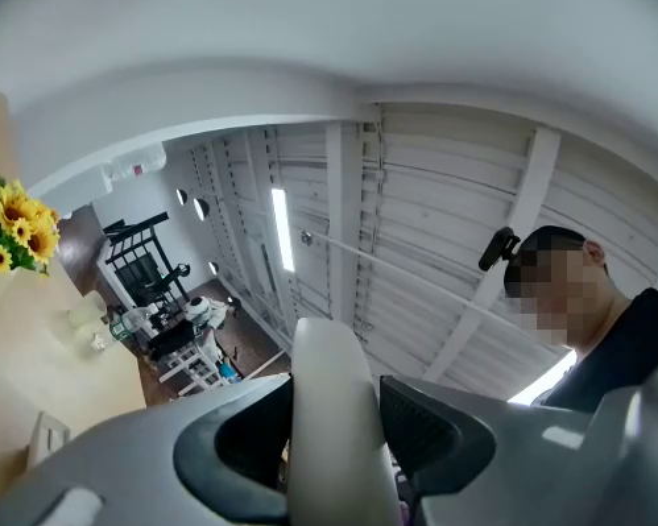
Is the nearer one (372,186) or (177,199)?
(372,186)

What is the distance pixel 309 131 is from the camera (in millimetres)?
2347

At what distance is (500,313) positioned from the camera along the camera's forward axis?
147.9 centimetres

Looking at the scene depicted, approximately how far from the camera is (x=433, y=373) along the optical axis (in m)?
2.269

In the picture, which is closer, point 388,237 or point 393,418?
point 393,418

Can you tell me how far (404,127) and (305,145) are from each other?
54.52 inches

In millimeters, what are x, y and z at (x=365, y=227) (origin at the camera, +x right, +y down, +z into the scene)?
(441, -432, 2367)

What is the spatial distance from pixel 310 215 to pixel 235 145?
241.9 centimetres

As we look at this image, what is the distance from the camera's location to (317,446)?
6.5 cm

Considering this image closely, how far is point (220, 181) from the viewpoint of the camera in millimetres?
4178

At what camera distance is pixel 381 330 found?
291.2 cm

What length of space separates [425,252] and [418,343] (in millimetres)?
1347

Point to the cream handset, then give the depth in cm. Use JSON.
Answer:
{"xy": [330, 375], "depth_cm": 9.1}

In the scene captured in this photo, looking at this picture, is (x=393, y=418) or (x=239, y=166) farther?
(x=239, y=166)

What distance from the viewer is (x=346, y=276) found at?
103.61 inches

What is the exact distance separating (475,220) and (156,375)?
13.997 feet

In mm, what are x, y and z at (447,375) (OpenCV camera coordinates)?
(1664, 1535, 2264)

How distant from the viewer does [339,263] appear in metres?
2.499
